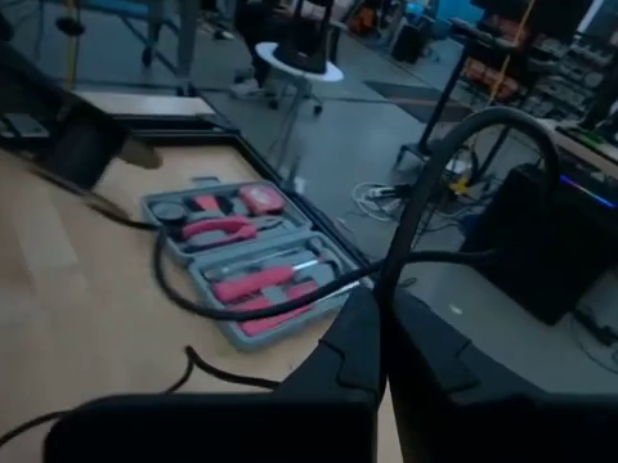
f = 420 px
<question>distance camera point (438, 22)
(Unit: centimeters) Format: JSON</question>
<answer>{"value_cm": 535.2}</answer>
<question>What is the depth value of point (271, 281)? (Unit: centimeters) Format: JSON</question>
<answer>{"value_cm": 50.1}</answer>
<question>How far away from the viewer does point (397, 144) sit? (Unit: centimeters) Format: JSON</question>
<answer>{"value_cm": 347.0}</answer>
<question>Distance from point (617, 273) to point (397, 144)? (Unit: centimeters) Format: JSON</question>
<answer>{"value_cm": 189.5}</answer>
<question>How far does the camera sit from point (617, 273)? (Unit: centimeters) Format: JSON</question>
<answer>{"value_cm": 273.7}</answer>
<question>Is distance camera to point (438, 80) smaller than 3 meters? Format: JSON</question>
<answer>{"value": false}</answer>
